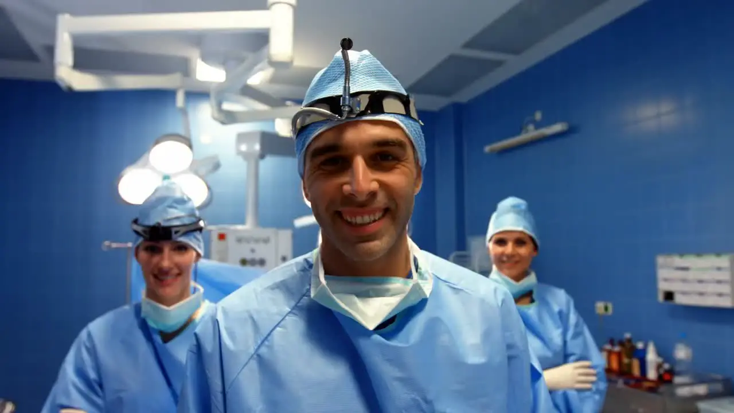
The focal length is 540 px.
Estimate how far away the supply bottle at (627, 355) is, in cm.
293.9
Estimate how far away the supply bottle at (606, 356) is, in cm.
303.3
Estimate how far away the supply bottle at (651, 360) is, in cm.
275.0
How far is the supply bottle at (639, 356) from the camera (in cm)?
287.7
